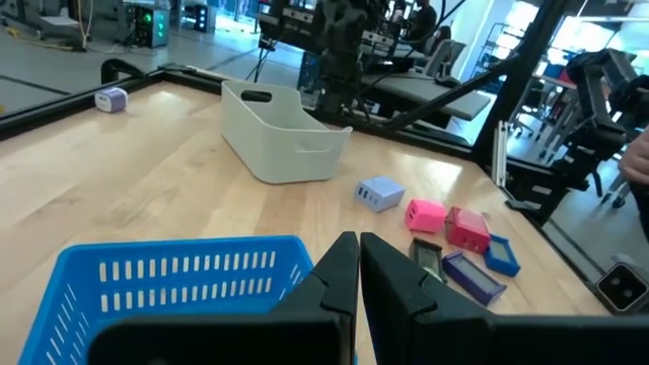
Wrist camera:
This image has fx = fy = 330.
Which direction and how far sideways to align the fingertips with the pink block at (424,212)?
(A) 112 mm to the right (B) 112 mm to the left
Answer: (A) 112 mm to the right
What's the lateral misalignment of the red block at (467,231) relative to the jaws?
(A) 166 mm to the left (B) 166 mm to the right
Answer: (B) 166 mm to the right
How far in front of the tool tip does the pink block at (424,212) sit along the approach axis, ignoring sideways offset?
(A) 285 mm (B) 171 mm
Answer: (A) 285 mm
The red block at (467,231): still ahead of the fingertips after they advance 500 mm in the direction they face?
(A) No (B) Yes
Answer: (A) No
